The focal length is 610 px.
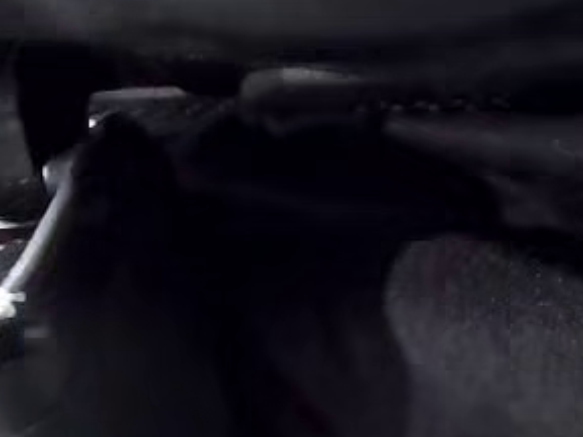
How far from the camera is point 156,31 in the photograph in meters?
0.053

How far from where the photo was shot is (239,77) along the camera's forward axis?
6.8cm

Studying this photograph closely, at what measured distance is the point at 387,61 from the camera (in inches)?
2.30

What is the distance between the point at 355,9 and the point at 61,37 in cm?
2.7

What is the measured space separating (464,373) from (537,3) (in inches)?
1.60

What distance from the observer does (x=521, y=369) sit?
2.75 inches

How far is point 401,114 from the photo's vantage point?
73 mm

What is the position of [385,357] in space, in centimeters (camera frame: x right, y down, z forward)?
(1.2, 1.7, 7.6)

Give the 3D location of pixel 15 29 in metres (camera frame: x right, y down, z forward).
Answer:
(-0.025, -0.017, 0.054)

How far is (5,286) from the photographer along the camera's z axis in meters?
0.050

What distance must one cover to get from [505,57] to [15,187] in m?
0.049

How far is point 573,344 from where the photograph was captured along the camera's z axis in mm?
68

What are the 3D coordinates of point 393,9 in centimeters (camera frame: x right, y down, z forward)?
(0.9, -1.8, 5.3)

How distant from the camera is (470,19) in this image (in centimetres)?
5.5

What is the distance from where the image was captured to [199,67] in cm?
6.8
